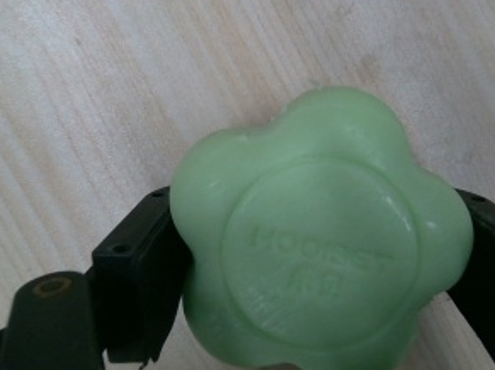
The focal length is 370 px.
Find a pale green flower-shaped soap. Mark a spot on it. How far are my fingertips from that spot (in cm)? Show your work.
Where the fingertips would meet: pixel (303, 208), depth ~ 11.2 cm
Pale green flower-shaped soap: pixel (327, 231), depth ~ 6.6 cm
Ahead = object depth - fingertip depth = 6.6 - 11.2 = -4.6 cm
Right of the fingertips ~ 0.0 cm
Down from the fingertips ~ 0.1 cm
Straight-line distance = sqrt(ahead**2 + right**2 + down**2) = sqrt((-4.6)**2 + 0.0**2 + 0.1**2) = 4.6 cm
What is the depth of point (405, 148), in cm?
7.0
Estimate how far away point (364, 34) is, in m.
0.10
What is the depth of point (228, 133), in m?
0.07
